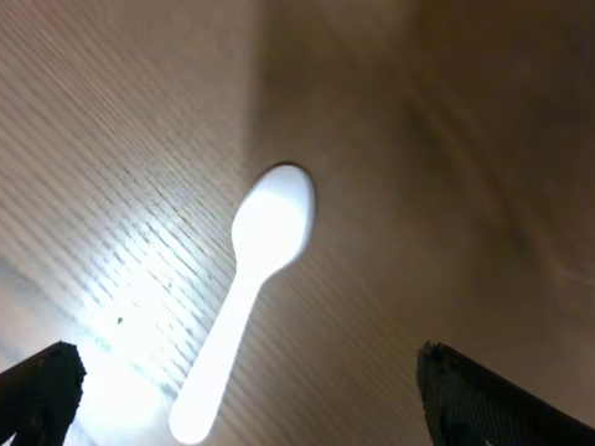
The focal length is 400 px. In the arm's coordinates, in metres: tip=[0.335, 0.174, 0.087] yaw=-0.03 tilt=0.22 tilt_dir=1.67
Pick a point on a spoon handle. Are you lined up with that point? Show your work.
Spoon handle: pixel (195, 409)
Spot straight below the gripper: (250, 245)
Error right in the picture ~ -0.029 m
Error up in the picture ~ -0.094 m
Picture right, in the arm's axes = (cos(yaw), sin(yaw)) = (cos(-0.03), sin(-0.03)) = (1.000, -0.030)
Picture up, in the arm's axes = (-sin(yaw), cos(yaw)) = (0.030, 1.000)
Move = error right * picture right + error up * picture up = -0.029 * (1.000, -0.030) + (-0.094) * (0.030, 1.000) = (-0.032, -0.093) m
Goal = tip + move = (0.335, 0.174) + (-0.032, -0.093) = (0.303, 0.081) m
Distance to move = sqrt((-0.032)**2 + (-0.093)**2) = 0.098 m
Lined up (within 0.02 m)? 0.098 >= 0.02, so no
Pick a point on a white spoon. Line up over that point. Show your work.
White spoon: pixel (272, 224)
Spot straight below the gripper: (250, 245)
Error right in the picture ~ 0.011 m
Error up in the picture ~ 0.010 m
Picture right, in the arm's axes = (cos(yaw), sin(yaw)) = (cos(-0.03), sin(-0.03)) = (1.000, -0.030)
Picture up, in the arm's axes = (-sin(yaw), cos(yaw)) = (0.030, 1.000)
Move = error right * picture right + error up * picture up = 0.011 * (1.000, -0.030) + 0.010 * (0.030, 1.000) = (0.011, 0.010) m
Goal = tip + move = (0.335, 0.174) + (0.011, 0.010) = (0.346, 0.184) m
Distance to move = sqrt(0.011**2 + 0.010**2) = 0.015 m
Lined up already (within 0.02 m)? 0.015 < 0.02, so yes
